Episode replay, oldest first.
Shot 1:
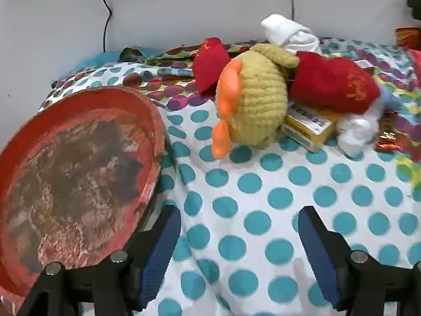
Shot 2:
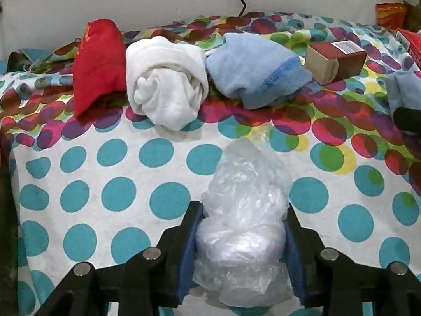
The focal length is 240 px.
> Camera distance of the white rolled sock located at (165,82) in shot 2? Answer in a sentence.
The camera sees the white rolled sock located at (165,82) in shot 2 at a depth of 14.0 centimeters.
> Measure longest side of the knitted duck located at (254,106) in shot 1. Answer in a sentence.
Taking its longest dimension, the knitted duck located at (254,106) in shot 1 measures about 10.5 centimeters.
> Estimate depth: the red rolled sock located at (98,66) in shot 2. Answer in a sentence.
The red rolled sock located at (98,66) in shot 2 lies at roughly 16.0 centimeters from the camera.
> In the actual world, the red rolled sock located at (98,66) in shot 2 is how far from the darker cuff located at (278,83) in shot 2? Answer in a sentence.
The estimated distance from the darker cuff located at (278,83) in shot 2 to the red rolled sock located at (98,66) in shot 2 is 14.0 centimeters.
